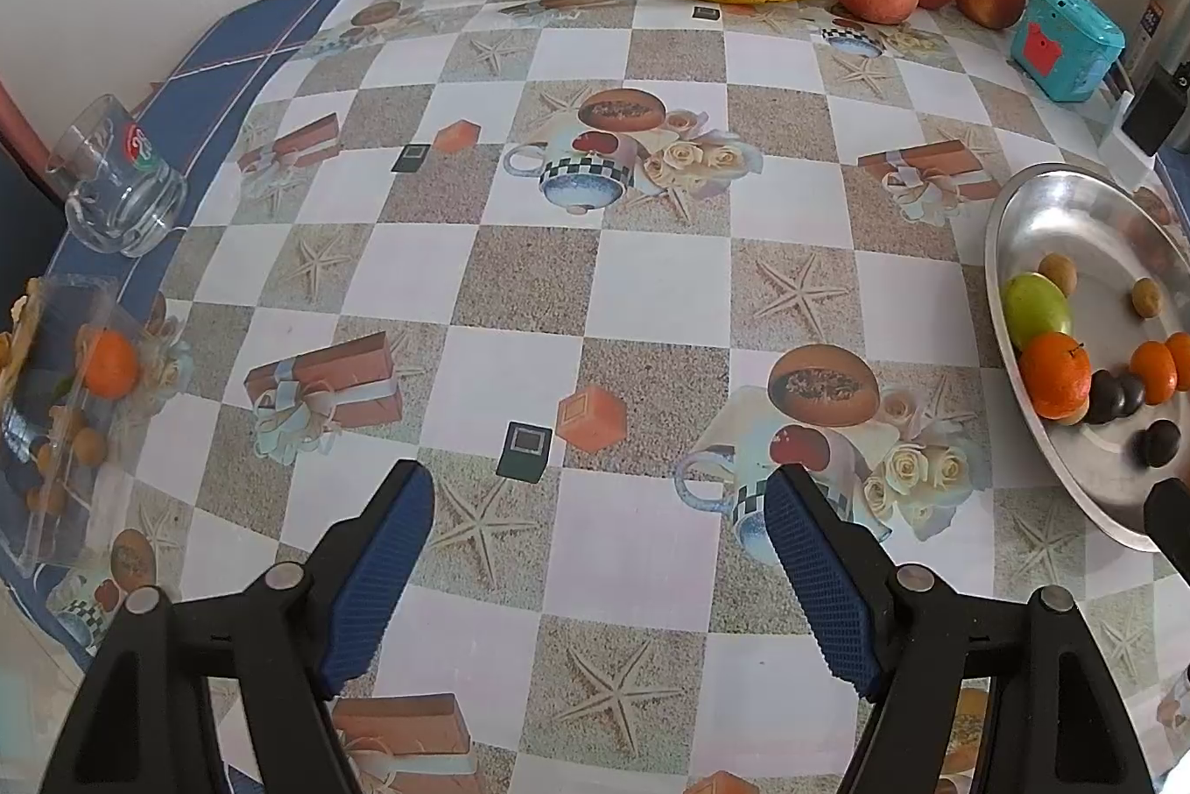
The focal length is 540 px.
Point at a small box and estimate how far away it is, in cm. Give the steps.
Pixel: (592, 418)
Edge pixels: (561, 437), (623, 402)
Size in pixels = √((623 − 561)² + (437 − 402)²) = 71 px
Physical size ≈ 3.1 cm
Depth = focal length × physical size ÷ size in pixels = 540 × 3.1 ÷ 71 = 23.6 cm
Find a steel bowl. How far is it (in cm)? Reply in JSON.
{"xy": [1024, 229], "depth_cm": 24.1}
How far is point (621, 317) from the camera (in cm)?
25.2
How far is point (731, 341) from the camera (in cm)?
24.1
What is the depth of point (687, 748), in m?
0.159
